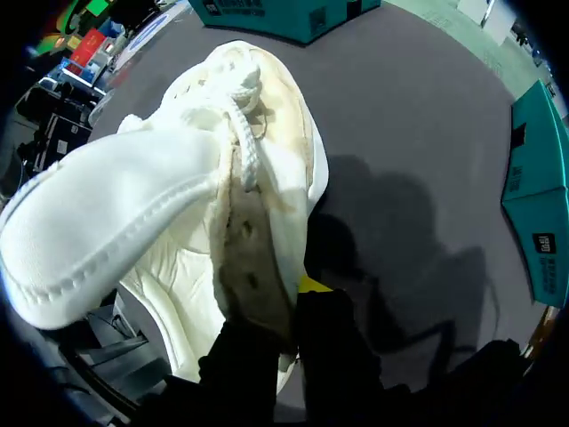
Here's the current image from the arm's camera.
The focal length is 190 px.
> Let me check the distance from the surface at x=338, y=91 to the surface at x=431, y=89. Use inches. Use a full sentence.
The 3D distance between the surface at x=338, y=91 and the surface at x=431, y=89 comes to 6.1 inches.
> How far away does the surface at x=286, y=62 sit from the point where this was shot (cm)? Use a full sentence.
Seen from the camera, the surface at x=286, y=62 lies at a depth of 23.0 centimeters.
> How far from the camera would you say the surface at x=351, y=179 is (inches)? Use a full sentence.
Relative to the camera, the surface at x=351, y=179 sits at a depth of 7.7 inches.
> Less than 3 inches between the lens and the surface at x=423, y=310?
nope
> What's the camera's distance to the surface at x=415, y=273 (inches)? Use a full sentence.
Relative to the camera, the surface at x=415, y=273 sits at a depth of 6.6 inches.
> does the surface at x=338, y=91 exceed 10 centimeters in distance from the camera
yep
